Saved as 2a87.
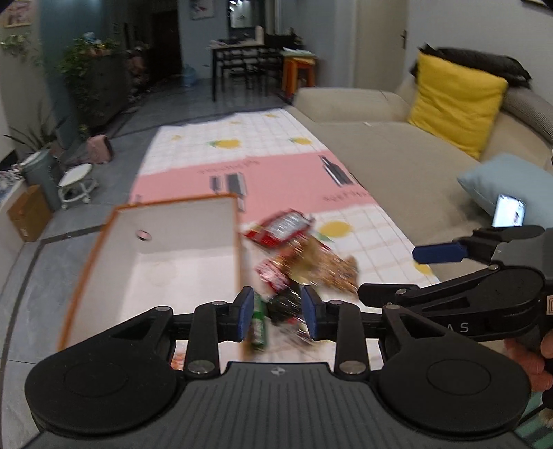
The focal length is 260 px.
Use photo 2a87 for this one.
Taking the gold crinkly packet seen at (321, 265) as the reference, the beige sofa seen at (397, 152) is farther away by 37cm.
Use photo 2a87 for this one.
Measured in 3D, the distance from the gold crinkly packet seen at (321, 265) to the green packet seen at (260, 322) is 13cm.
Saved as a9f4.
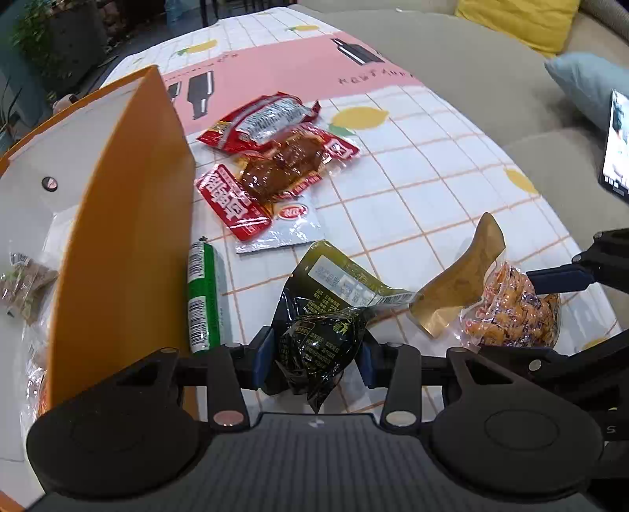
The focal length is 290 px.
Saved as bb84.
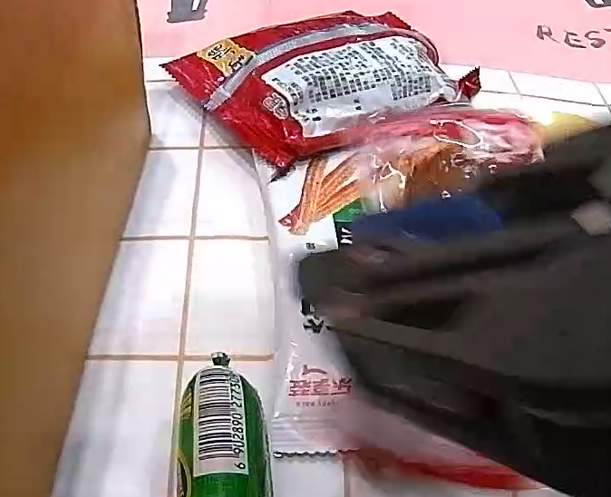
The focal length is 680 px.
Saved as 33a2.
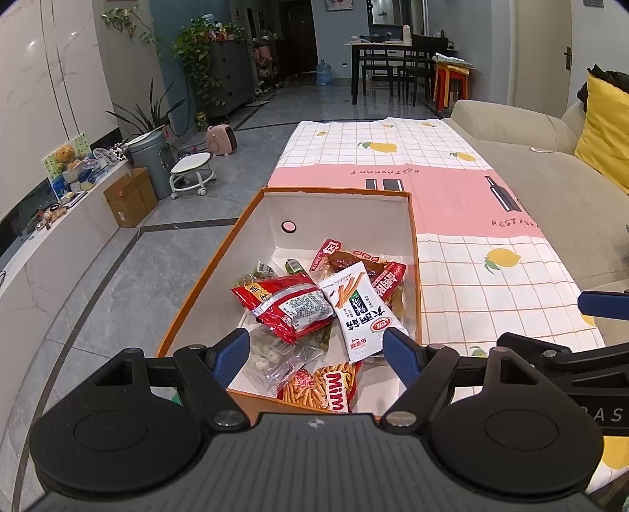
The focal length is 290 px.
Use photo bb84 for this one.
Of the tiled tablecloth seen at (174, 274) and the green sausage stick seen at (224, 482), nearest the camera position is the green sausage stick.
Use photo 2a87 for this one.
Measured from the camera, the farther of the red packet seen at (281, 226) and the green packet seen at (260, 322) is the red packet.
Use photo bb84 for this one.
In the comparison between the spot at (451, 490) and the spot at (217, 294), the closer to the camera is the spot at (451, 490).
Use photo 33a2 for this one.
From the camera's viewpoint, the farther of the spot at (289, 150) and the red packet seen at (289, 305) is the spot at (289, 150).
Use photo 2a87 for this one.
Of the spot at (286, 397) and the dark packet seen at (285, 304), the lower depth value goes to the spot at (286, 397).
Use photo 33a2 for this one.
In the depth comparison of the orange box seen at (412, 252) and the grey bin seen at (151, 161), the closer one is the orange box.
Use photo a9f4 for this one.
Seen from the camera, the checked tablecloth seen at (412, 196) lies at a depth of 23cm.
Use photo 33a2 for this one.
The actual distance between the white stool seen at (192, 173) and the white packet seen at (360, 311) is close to 157cm.
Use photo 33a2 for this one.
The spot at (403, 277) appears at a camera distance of 37cm.
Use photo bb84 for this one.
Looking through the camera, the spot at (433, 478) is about 18cm away.
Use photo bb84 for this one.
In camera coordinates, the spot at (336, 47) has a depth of 26cm.
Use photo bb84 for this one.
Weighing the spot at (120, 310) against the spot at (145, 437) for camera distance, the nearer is the spot at (145, 437).
